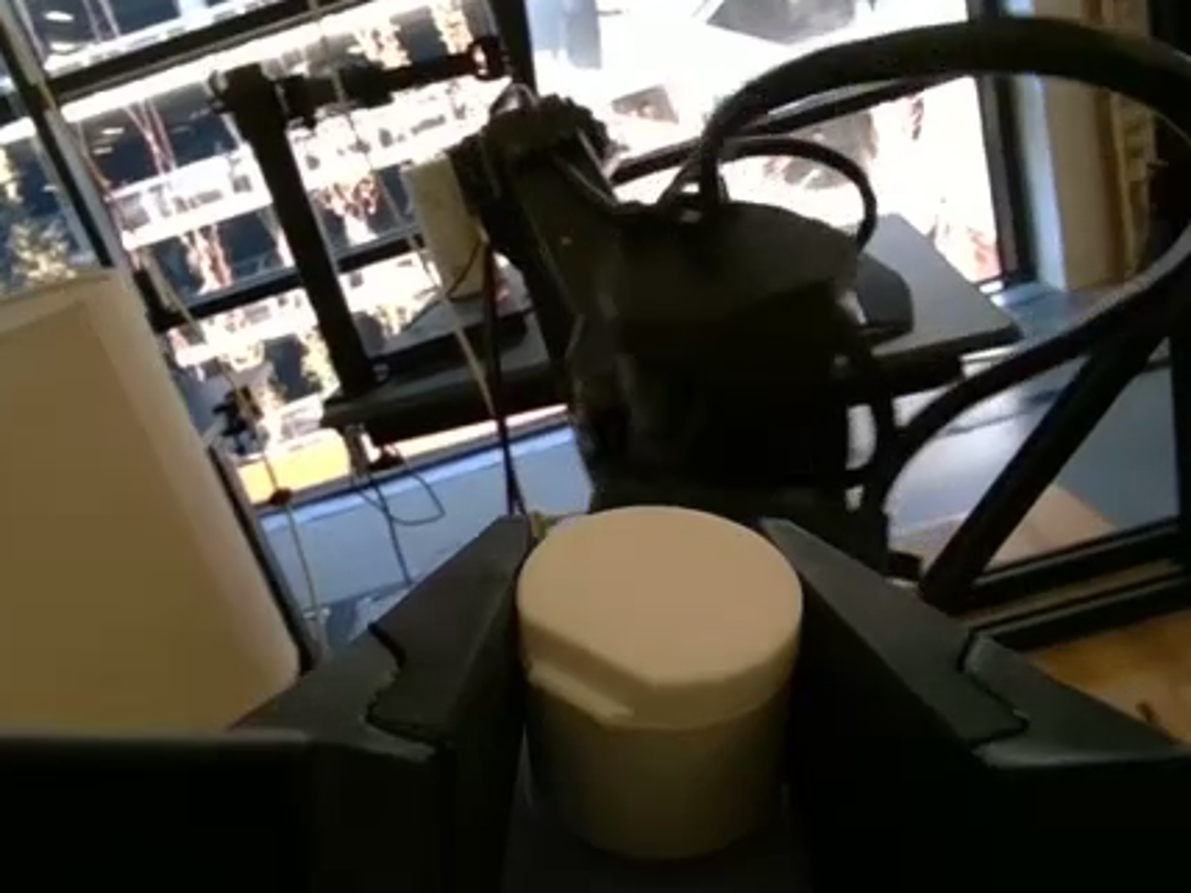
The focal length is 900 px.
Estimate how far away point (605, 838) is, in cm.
8.3
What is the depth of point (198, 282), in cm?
325.8
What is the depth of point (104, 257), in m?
3.12
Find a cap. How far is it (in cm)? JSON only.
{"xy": [660, 649], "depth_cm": 7.9}
